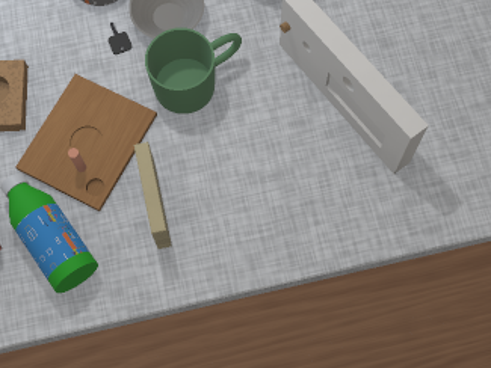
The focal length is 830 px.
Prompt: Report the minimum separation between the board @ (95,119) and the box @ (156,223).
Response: 0.6 in

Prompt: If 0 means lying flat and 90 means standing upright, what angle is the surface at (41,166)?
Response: 0 degrees

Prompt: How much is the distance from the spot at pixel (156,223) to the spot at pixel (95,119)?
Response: 7.1 in

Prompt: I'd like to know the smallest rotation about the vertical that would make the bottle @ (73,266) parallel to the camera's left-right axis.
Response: 53 degrees

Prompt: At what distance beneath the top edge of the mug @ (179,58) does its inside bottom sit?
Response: 2.6 in

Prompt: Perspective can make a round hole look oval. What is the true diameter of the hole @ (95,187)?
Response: 0.9 in

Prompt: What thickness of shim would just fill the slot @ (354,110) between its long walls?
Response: 1.5 in

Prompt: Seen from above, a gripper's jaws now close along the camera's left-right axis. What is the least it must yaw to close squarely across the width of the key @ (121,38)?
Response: 21 degrees

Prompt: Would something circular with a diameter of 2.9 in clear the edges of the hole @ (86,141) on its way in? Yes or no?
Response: no

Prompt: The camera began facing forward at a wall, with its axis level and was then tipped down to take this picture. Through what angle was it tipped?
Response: 71 degrees

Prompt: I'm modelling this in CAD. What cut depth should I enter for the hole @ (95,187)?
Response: 0.3 in

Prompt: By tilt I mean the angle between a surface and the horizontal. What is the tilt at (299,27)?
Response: 89 degrees

